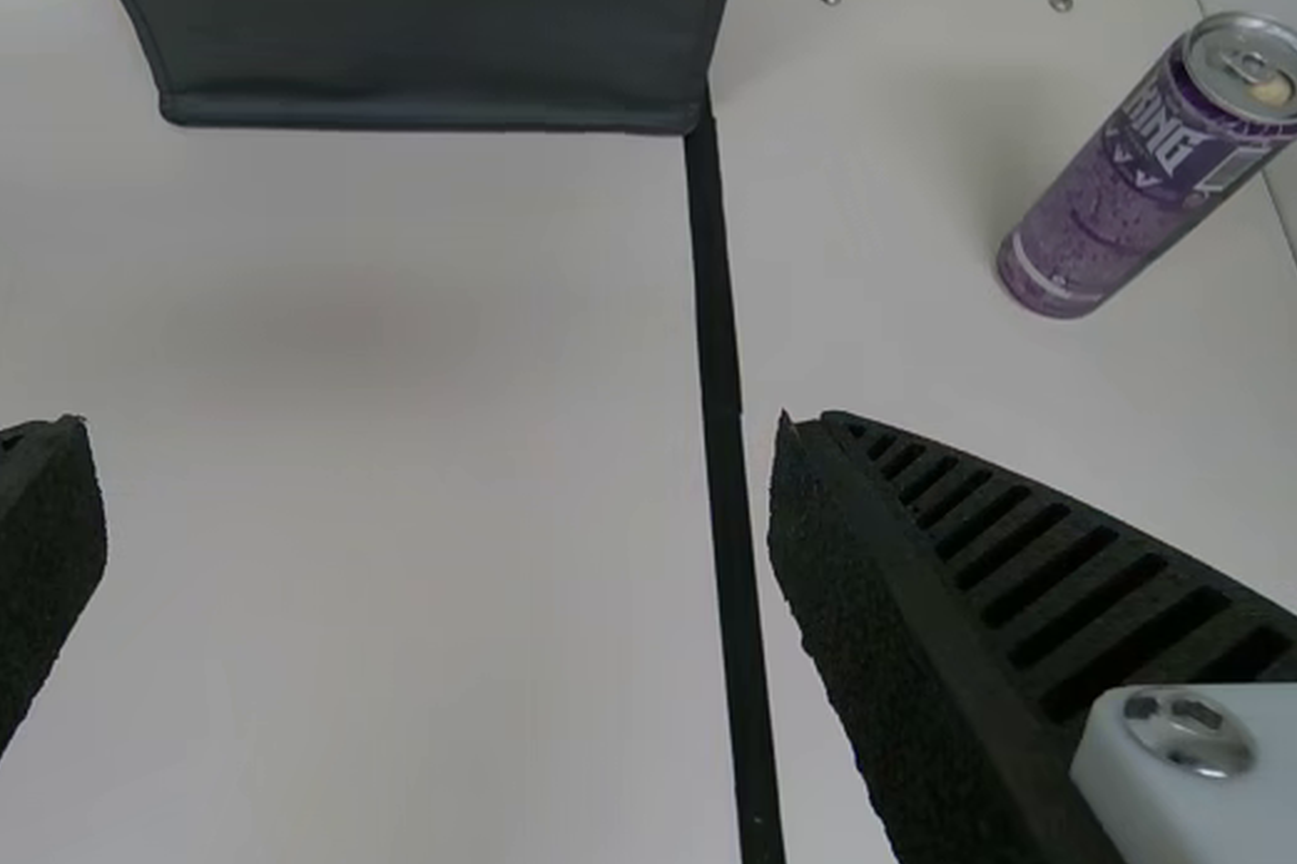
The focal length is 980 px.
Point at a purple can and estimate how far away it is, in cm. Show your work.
Location: (1153, 173)
Edge pixels: (1112, 114), (1202, 217)
Size in the image = √((1202 - 1112)² + (217 - 114)²) = 137 px
Real size ≈ 5.7 cm
Depth = focal length · real size / size in the image = 980 · 5.7 / 137 = 40.8 cm
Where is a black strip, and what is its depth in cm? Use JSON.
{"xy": [723, 407], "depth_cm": 47.1}
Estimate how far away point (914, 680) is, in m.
0.078
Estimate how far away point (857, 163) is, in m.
0.533
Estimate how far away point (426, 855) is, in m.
0.387
